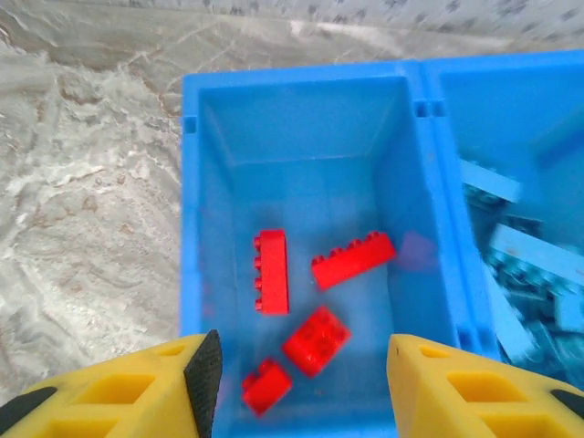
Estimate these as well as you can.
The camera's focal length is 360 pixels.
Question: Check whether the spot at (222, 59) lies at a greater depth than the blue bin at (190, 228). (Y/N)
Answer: Y

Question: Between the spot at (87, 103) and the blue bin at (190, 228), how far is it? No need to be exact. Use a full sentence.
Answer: distance from the blue bin at (190, 228) to the spot at (87, 103) is roughly 9 inches

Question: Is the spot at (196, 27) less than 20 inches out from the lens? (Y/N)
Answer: Y

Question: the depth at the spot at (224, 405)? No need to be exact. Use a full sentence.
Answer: The range from the camera to the spot at (224, 405) is 9 inches.

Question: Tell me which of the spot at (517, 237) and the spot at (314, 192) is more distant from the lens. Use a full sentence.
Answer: Ranking the spot at (517, 237) and the spot at (314, 192) by depth, the farther comes out as the spot at (314, 192).

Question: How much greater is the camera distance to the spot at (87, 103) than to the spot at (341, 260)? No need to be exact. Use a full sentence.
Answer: From the camera, the spot at (87, 103) is more distant than the spot at (341, 260) by 3 inches.

